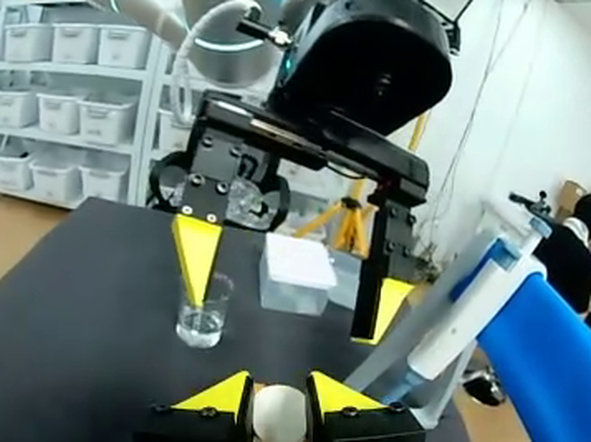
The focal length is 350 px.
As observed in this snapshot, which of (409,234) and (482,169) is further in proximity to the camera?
(482,169)

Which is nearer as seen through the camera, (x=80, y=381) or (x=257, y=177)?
(x=80, y=381)

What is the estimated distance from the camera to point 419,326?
293mm

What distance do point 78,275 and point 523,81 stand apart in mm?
2985

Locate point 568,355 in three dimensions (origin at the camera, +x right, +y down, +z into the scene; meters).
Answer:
(0.167, 0.076, 0.152)

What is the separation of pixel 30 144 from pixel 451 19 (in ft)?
8.81

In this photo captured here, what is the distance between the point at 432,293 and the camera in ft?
0.94

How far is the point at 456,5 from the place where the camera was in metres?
1.36

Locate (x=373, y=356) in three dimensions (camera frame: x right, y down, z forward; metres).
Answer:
(0.078, 0.133, 0.322)

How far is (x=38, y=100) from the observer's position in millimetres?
1639

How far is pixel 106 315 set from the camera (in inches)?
15.82

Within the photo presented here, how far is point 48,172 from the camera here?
1.67 metres

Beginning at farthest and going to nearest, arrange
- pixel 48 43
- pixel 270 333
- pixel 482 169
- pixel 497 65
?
pixel 482 169
pixel 497 65
pixel 48 43
pixel 270 333

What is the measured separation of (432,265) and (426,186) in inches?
106.97

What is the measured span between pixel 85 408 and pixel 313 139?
1.103ft

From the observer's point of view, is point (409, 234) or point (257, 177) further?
point (257, 177)

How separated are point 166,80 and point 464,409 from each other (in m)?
2.23

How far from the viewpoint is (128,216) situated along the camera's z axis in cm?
65.1

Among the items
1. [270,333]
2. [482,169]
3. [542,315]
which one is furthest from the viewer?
[482,169]

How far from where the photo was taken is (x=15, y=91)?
58.16 inches

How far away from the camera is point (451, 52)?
1617mm

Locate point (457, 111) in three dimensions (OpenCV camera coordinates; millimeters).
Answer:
(1168, -804, 2249)

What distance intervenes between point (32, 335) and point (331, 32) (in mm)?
444
